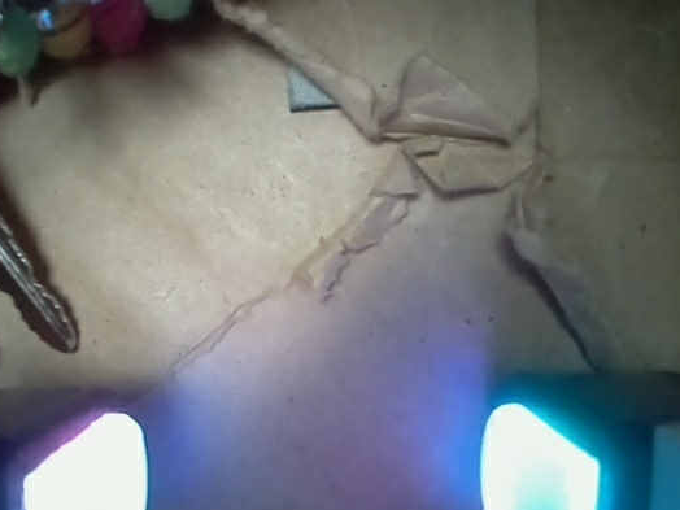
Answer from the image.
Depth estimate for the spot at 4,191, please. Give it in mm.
68 millimetres

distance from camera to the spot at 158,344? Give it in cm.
6.6 centimetres

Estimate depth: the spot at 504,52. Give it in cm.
6.7 centimetres

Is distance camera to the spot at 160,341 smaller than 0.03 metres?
No

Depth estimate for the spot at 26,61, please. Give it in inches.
2.4 inches

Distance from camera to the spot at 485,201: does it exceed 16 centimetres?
No

